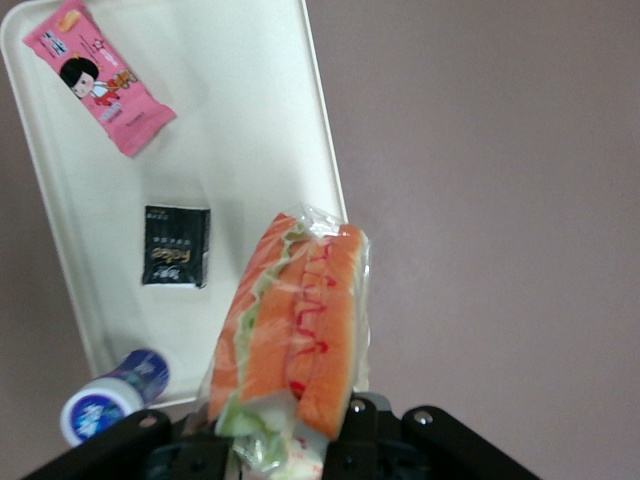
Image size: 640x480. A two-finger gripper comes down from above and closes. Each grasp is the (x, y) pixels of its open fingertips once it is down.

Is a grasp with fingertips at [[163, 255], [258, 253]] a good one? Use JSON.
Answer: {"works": false, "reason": "finger_hits_object"}

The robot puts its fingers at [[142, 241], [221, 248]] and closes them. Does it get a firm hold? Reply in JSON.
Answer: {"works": true}

